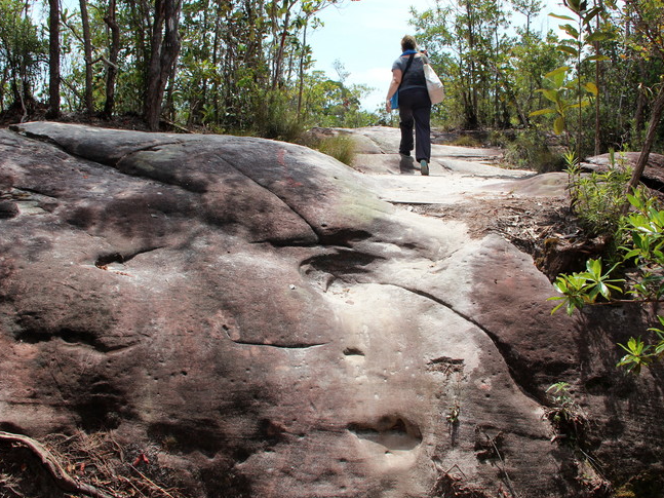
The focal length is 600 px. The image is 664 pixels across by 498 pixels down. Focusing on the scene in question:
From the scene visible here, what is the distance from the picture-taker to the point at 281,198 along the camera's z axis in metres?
4.55

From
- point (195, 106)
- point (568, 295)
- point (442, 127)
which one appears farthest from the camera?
point (442, 127)

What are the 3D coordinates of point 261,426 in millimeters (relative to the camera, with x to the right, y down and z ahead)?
(-361, 912, 3132)

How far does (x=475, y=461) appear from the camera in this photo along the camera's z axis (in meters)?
3.08

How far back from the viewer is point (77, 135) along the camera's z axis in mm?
5005

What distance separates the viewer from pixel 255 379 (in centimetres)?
328

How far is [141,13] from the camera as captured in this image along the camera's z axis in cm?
850

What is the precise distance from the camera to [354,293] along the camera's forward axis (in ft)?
13.0

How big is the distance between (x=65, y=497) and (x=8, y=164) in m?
2.53

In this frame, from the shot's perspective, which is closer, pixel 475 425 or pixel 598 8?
pixel 475 425

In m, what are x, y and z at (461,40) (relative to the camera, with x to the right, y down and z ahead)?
(3.11, -5.01, 14.33)

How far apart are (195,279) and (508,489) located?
2128 millimetres

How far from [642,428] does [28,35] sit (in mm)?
8253

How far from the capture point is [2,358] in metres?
3.18

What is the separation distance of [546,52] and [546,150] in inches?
103

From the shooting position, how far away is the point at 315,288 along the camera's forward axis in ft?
12.8

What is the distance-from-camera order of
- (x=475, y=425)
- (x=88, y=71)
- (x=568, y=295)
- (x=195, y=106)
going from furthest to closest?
(x=195, y=106) → (x=88, y=71) → (x=475, y=425) → (x=568, y=295)

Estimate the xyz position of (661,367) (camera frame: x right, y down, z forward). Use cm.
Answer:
(189, 68, 335)

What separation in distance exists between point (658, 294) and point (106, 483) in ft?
8.66

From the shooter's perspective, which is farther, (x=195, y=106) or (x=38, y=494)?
(x=195, y=106)

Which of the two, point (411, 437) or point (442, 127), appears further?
point (442, 127)

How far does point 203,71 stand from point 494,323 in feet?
21.7

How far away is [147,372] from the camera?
10.6 feet
